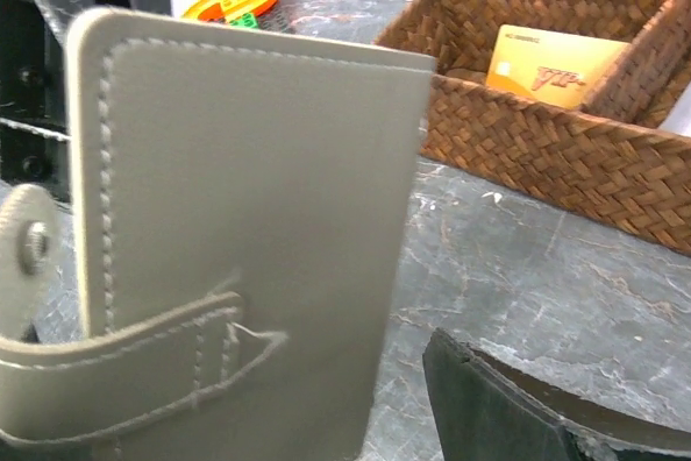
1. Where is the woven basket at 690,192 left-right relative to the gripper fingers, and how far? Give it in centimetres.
19.3 cm to the right
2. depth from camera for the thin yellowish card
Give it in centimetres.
Approximately 33.6 cm
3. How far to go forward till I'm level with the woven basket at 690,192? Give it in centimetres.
Approximately 10.2 cm
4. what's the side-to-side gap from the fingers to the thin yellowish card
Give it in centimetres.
17.7 cm to the right
